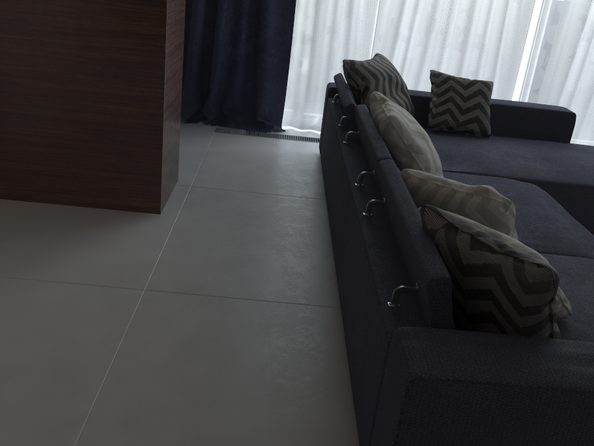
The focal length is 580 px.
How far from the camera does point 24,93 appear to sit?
2.56 metres

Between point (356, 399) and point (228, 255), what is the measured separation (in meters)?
1.02

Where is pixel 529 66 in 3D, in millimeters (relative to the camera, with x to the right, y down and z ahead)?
(1759, -1183, 4264)

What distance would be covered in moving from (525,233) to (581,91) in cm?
250

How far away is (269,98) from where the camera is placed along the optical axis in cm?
422

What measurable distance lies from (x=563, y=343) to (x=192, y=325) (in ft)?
4.01

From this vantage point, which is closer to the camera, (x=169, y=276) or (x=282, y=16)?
(x=169, y=276)

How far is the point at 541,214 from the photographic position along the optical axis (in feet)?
8.25

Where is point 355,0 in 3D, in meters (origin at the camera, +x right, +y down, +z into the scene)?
(0.42, -1.59, 3.98)

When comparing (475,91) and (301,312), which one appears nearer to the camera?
(301,312)

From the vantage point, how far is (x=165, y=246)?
8.36 ft

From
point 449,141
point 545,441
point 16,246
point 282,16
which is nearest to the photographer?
point 545,441

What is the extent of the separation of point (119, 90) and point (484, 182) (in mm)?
1782

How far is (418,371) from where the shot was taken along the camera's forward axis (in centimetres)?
119

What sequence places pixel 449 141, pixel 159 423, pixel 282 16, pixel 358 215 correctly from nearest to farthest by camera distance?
1. pixel 159 423
2. pixel 358 215
3. pixel 449 141
4. pixel 282 16

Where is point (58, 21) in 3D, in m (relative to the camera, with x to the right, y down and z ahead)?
(-1.04, -0.87, 2.42)

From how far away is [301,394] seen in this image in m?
1.82

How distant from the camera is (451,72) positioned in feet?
13.8

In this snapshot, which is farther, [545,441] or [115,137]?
[115,137]

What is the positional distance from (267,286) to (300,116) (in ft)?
7.47

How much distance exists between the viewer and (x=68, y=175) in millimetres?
2732

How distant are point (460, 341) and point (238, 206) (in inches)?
73.9

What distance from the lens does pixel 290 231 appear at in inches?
111
